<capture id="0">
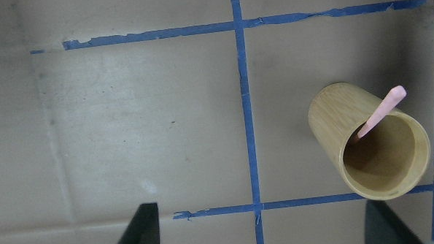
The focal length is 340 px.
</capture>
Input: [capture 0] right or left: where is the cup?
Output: Right.
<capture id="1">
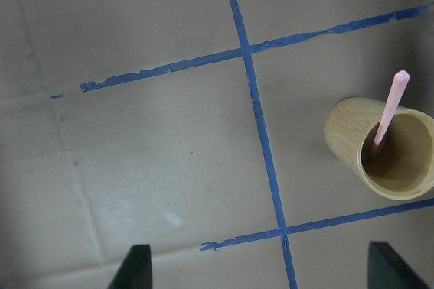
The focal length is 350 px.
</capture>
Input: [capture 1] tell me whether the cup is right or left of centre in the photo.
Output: Right.
